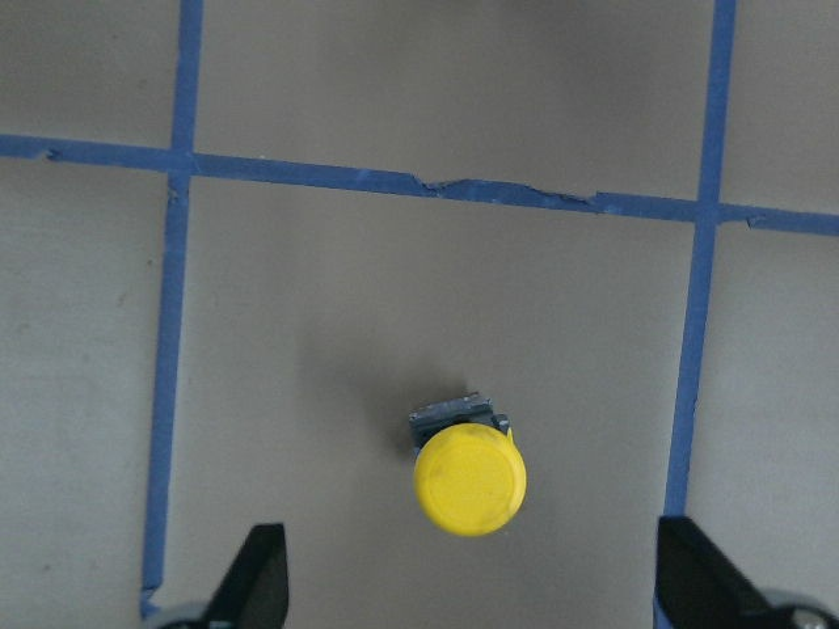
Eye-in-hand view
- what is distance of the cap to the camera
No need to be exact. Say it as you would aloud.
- Twenty-one centimetres
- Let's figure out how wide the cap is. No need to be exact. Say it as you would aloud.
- Four centimetres
